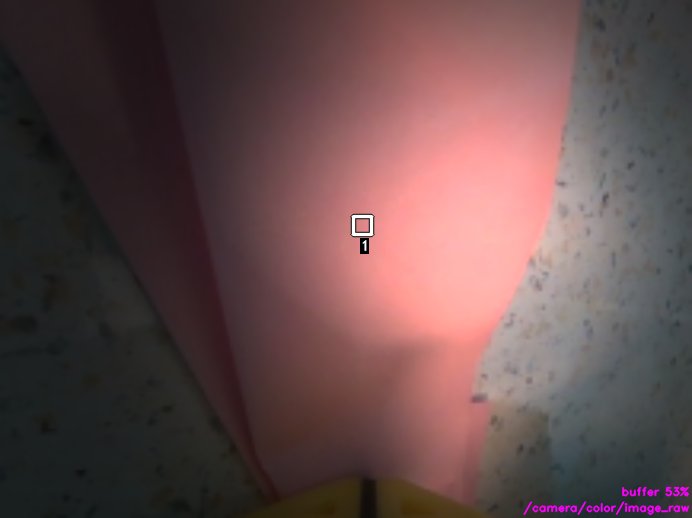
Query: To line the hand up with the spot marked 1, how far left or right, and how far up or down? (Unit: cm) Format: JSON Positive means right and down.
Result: {"right_cm": -0.1, "down_cm": -4.9}
